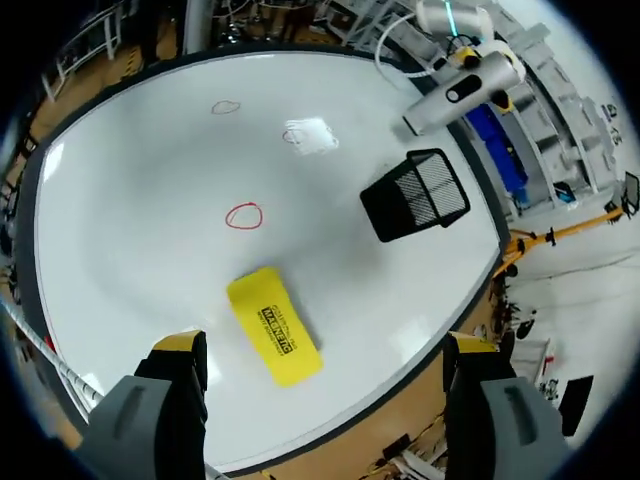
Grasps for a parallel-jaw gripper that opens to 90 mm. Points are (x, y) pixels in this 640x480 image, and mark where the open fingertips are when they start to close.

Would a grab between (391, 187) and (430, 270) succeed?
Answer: No

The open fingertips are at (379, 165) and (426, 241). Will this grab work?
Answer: Yes

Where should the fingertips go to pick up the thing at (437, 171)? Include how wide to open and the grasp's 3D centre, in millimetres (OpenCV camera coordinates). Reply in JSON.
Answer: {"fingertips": [[403, 158], [439, 231]], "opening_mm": 90, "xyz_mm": [106, -56, 208]}

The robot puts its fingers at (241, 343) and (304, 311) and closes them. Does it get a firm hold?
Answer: Yes

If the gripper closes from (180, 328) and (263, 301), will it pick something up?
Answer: No

